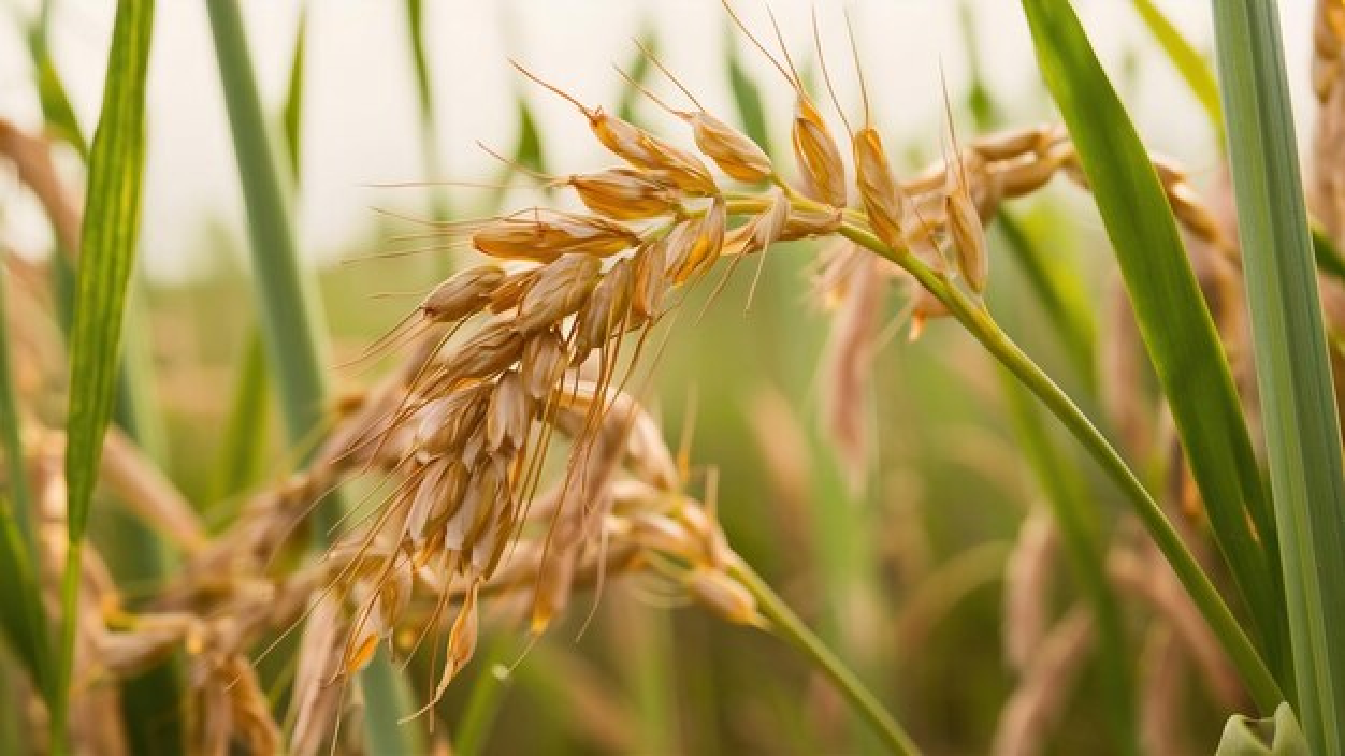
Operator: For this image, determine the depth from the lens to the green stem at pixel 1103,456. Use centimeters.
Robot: 14.0 cm
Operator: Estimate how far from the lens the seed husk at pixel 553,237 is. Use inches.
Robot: 5.2 in
